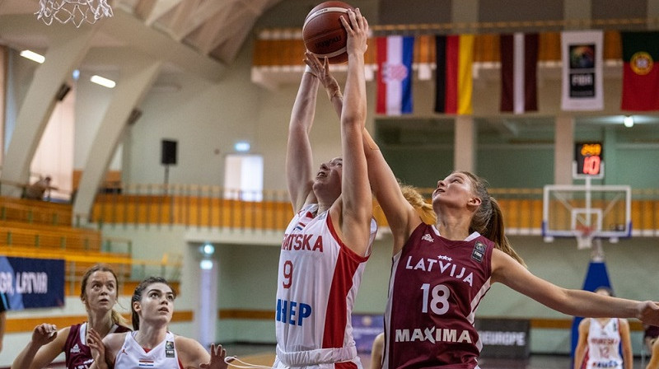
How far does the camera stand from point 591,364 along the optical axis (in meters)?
9.04

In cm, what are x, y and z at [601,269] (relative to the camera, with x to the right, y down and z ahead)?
(595, 186, 1998)

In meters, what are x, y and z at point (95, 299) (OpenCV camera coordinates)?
(-1.32, 0.65, 5.14)

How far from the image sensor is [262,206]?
888 inches

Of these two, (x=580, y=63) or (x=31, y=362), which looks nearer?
(x=31, y=362)

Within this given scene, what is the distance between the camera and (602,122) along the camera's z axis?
965 inches

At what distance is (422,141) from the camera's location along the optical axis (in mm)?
27938

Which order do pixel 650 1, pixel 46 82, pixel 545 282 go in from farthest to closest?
1. pixel 650 1
2. pixel 46 82
3. pixel 545 282

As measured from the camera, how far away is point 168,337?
4766mm

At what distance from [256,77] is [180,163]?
3.81m

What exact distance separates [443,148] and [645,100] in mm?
8484

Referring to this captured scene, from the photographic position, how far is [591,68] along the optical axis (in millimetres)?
19969

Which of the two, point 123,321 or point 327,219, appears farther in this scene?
point 123,321

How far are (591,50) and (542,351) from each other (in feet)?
25.3

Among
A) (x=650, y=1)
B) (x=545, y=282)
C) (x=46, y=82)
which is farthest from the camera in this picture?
(x=650, y=1)

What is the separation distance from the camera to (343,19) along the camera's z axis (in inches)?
156

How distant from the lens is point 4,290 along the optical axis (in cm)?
1416

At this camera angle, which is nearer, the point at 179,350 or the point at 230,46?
the point at 179,350

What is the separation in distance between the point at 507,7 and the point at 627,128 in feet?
17.8

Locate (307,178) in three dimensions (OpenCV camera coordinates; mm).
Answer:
(-103, -29, 4309)

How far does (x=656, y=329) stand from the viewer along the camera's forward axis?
17047mm

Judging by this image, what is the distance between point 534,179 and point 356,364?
2439 centimetres

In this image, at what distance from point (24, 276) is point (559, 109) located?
13.9 m
